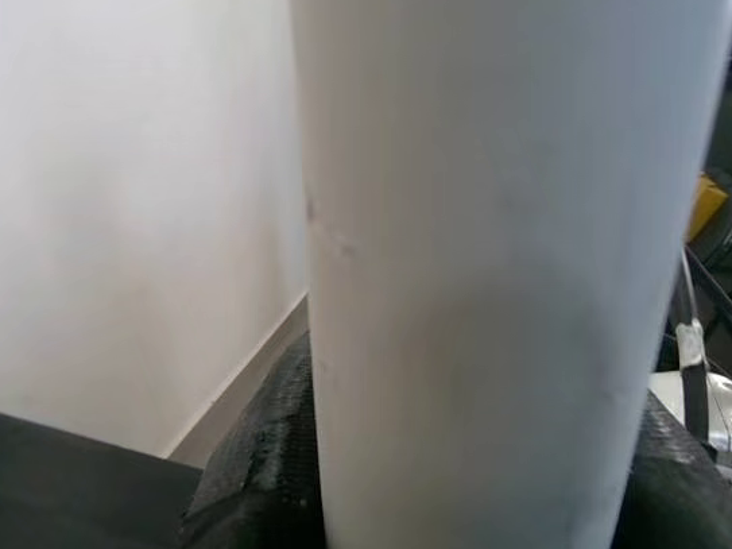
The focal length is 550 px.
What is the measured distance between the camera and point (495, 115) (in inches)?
1.96

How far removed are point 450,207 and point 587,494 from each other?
3.3 centimetres

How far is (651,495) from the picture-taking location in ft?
0.194

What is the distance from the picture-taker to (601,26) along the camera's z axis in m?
0.047

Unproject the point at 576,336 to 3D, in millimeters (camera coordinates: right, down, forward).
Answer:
(22, 7, 57)

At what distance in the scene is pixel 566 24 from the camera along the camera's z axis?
0.047 m

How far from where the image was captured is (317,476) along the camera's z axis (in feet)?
0.207

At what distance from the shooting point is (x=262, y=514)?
0.058 meters

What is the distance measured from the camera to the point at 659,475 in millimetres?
60

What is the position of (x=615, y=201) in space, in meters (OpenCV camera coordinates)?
(0.024, -0.007, 0.052)

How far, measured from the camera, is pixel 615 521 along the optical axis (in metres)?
0.060

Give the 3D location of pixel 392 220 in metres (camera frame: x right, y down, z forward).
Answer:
(0.003, -0.005, 0.055)

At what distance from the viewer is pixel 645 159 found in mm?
52

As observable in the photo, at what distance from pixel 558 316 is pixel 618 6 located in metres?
0.029
